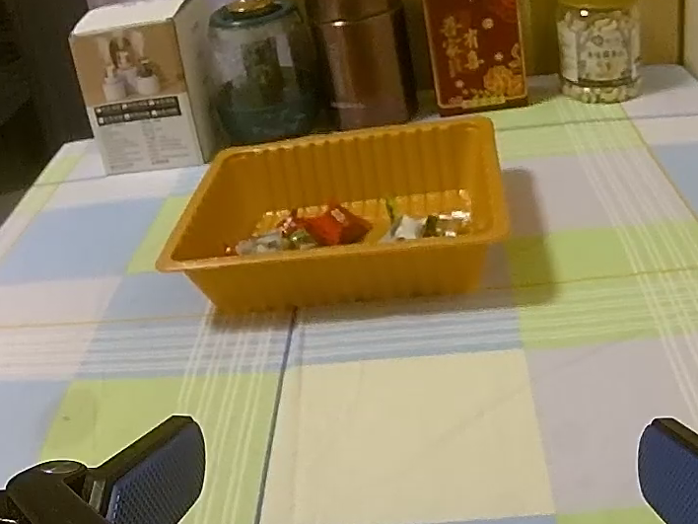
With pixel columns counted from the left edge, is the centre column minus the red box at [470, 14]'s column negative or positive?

negative

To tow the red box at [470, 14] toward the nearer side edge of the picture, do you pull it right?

yes

